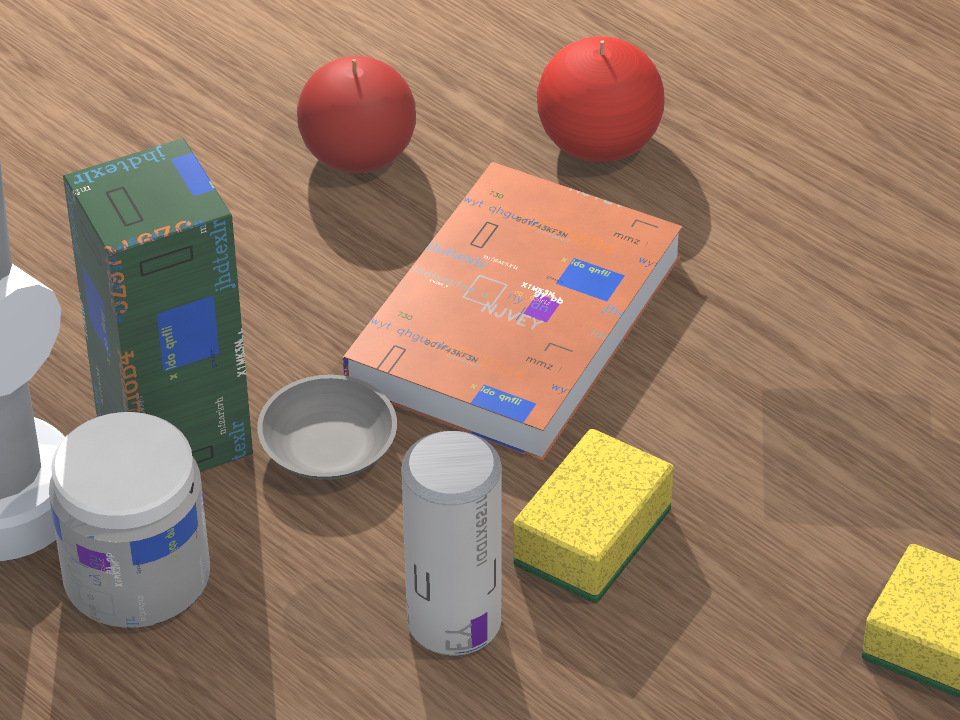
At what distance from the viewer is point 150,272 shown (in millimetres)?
1650

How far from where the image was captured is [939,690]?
5.442 feet

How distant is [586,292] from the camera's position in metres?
1.842

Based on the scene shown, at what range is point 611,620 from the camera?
1.696 metres

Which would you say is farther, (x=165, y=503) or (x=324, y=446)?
(x=324, y=446)

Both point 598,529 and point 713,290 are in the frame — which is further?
point 713,290

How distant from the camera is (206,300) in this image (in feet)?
5.523

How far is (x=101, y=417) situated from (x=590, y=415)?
30.7 cm

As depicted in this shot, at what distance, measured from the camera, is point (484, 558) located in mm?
1625

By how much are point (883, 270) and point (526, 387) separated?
26.0 centimetres

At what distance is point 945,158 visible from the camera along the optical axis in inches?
77.43

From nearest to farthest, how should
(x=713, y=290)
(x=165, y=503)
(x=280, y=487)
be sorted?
(x=165, y=503) < (x=280, y=487) < (x=713, y=290)

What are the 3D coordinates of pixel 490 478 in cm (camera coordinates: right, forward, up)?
(0.6, 159.3, -6.3)

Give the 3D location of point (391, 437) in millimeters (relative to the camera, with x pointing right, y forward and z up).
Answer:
(-52, 1770, -45)

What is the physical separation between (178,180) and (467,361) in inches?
9.10

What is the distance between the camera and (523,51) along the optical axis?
2.045 meters

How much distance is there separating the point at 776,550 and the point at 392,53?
501mm
